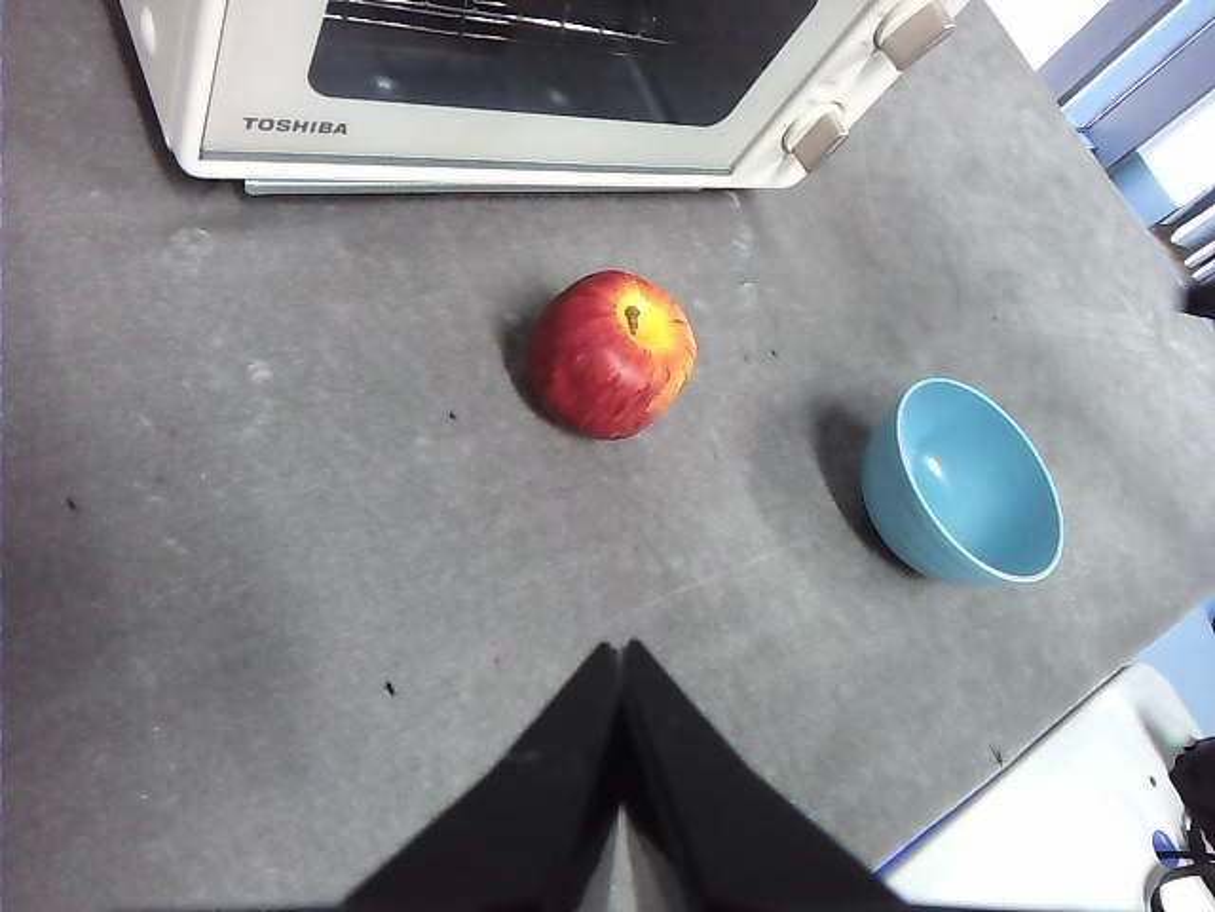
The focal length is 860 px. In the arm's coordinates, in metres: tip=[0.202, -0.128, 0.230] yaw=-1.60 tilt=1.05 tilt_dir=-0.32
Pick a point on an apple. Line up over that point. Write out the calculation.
Apple: pixel (612, 354)
Spot straight below the gripper: (333, 899)
Error right in the image ≈ 0.065 m
Error up in the image ≈ 0.204 m
Image right, in the arm's axes = (cos(yaw), sin(yaw)) = (cos(-1.60), sin(-1.60)) = (-0.029, -1.000)
Image up, in the arm's axes = (-sin(yaw), cos(yaw)) = (1.000, -0.029)
Move = error right × image right + error up × image up = 0.065 × (-0.029, -1.000) + 0.204 × (1.000, -0.029) = (0.202, -0.071) m
Target = tip + move = (0.202, -0.128) + (0.202, -0.071) = (0.404, -0.199) m
Length of the move = √(0.202² + (-0.071)²) = 0.214 m
Lined up already (within 0.02 m)? 0.214 ≥ 0.02, so no
